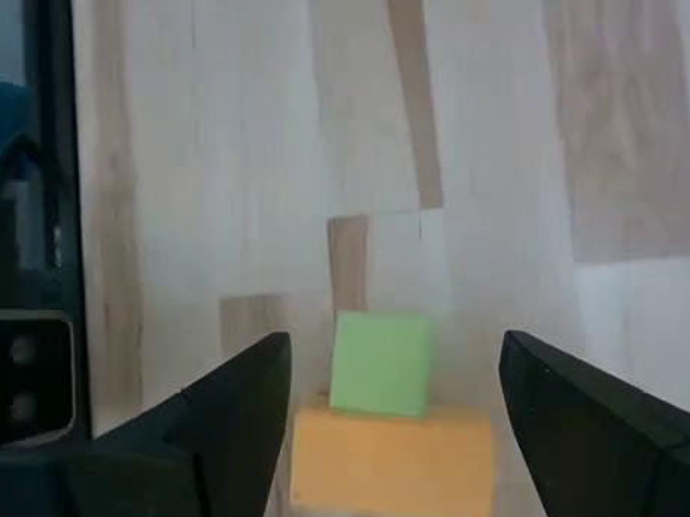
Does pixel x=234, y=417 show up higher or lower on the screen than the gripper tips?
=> Lower
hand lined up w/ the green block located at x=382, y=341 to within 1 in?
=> Yes
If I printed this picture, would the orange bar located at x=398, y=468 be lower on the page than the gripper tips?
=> Yes
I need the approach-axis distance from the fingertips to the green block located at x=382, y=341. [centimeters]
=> Approx. 3.1 cm
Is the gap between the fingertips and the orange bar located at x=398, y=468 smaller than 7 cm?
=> Yes
